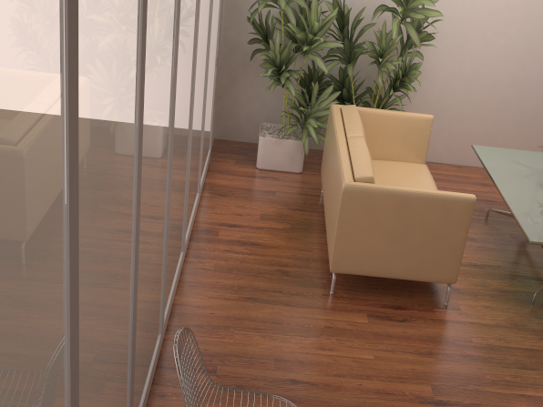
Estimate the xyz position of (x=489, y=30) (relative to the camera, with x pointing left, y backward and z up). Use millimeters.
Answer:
(-2028, -7484, 1605)

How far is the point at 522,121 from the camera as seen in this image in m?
7.83

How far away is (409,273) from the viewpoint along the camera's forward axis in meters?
5.30

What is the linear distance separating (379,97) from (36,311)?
587 centimetres

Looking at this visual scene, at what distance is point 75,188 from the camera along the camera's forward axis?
79.5 inches

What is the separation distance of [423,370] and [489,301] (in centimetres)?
108

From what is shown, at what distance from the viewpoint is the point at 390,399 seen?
4.38 metres

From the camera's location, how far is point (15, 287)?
1609 mm

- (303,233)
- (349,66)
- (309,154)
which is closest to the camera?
(303,233)

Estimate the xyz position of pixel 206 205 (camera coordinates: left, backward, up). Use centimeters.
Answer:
(52, -649, -2)

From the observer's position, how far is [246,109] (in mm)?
7846

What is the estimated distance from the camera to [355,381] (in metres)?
4.50

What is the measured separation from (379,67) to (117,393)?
14.9 ft

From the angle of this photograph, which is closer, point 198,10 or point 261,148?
point 198,10

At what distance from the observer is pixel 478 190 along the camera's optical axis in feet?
24.4

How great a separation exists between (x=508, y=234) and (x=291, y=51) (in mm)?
2643

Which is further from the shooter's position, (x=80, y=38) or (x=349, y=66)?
(x=349, y=66)

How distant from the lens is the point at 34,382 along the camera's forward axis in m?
1.82

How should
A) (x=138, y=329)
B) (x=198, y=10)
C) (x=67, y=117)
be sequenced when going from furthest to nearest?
1. (x=198, y=10)
2. (x=138, y=329)
3. (x=67, y=117)

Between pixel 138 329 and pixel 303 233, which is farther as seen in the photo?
pixel 303 233

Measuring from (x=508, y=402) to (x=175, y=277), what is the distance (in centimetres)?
215

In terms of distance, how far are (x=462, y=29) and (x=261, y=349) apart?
4151 mm

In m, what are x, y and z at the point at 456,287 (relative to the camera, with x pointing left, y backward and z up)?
(-1.31, -5.65, -0.59)
